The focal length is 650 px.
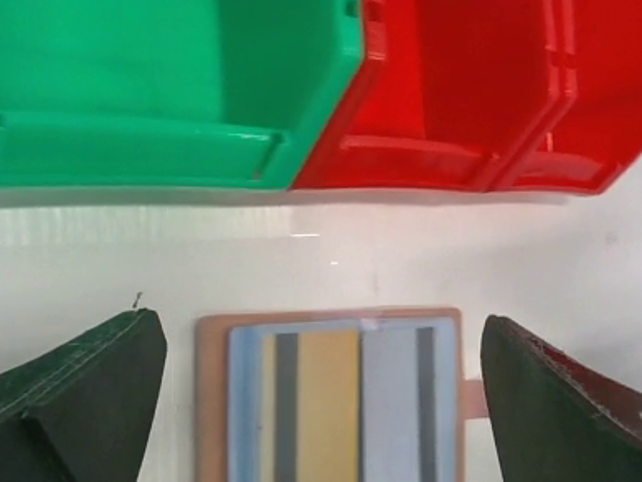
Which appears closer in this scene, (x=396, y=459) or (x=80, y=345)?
(x=80, y=345)

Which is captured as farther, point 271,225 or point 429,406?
point 429,406

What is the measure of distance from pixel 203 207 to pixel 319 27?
0.291ft

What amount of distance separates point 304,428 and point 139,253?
0.102 meters

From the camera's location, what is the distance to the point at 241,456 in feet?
0.842

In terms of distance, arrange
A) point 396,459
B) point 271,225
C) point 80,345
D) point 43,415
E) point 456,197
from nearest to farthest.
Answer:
1. point 43,415
2. point 80,345
3. point 271,225
4. point 396,459
5. point 456,197

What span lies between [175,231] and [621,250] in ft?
1.159

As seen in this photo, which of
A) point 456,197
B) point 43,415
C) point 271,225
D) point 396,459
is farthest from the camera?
point 456,197

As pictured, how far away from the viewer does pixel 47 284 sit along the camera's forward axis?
0.744ft

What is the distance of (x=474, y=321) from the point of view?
366mm

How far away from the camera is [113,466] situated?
0.386ft

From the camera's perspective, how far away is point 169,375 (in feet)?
0.828

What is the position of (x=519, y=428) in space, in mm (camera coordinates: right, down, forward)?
(36, 34, 114)

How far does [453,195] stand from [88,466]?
284 mm

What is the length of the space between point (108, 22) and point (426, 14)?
0.561 feet

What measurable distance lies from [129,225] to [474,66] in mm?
183

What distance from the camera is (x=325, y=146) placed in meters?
0.242

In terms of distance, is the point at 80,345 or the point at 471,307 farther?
the point at 471,307

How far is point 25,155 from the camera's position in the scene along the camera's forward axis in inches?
7.41

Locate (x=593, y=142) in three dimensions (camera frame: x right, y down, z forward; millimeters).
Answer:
(167, -60, 390)

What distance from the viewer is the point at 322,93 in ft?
0.725

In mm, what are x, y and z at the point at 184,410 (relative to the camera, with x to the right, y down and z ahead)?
(-54, 67, 254)

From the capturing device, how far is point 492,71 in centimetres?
31.0
